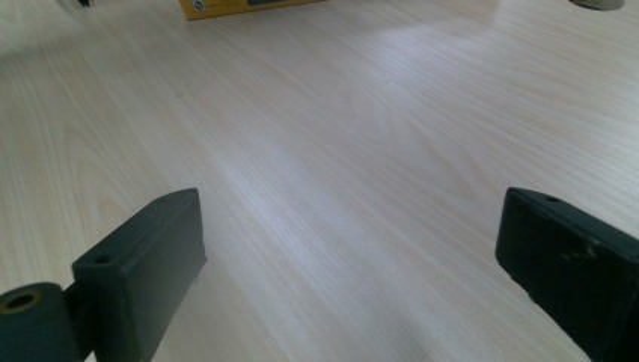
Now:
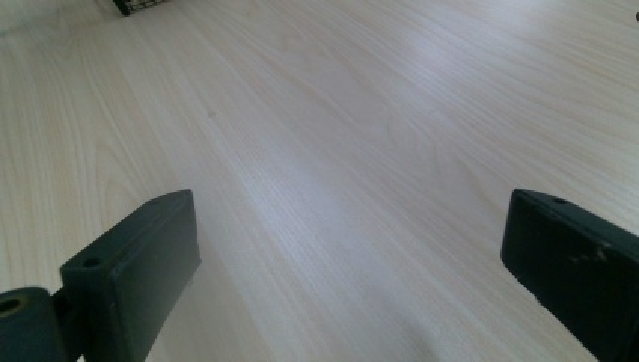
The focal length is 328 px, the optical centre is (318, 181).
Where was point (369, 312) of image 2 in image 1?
[333, 256]
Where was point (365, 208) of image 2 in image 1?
[327, 169]
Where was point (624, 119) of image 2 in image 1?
[552, 81]
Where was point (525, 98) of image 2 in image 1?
[468, 67]
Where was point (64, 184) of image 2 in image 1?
[33, 167]
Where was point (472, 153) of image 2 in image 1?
[422, 115]
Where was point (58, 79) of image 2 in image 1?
[17, 69]
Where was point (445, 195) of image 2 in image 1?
[398, 153]
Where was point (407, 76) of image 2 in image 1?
[363, 52]
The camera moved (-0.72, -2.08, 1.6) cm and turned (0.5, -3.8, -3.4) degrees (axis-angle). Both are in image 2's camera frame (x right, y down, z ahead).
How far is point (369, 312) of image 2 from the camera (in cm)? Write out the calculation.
Same point in image 1: (333, 256)
Lens distortion: small
With the camera's turn undone = (333, 256) rotated by (-0.5, 3.8, 3.4) degrees = (350, 261)
Disparity in y = 261 - 312 = -51 px
Pixels from centre = 261 - 181 = 80 px
Depth = (focal length * move down - pixels from centre * move ahead) / disparity = (328 * (-2.08) - 80 * 1.6) / (-51) = (-682.24 - 128) / (-51) = -810.24 / (-51) = 15.9 cm
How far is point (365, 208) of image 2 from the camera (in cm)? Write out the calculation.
Same point in image 1: (327, 169)
Lens distortion: small
With the camera's turn undone = (327, 169) rotated by (-0.5, 3.8, 3.4) degrees = (349, 173)
Disparity in y = 173 - 208 = -35 px
Pixels from centre = 173 - 181 = -8 px
Depth = (focal length * move down - pixels from centre * move ahead) / disparity = (328 * (-2.08) - (-8) * 1.6) / (-35) = (-682.24 - (-12.8)) / (-35) = -669.44 / (-35) = 19.1 cm
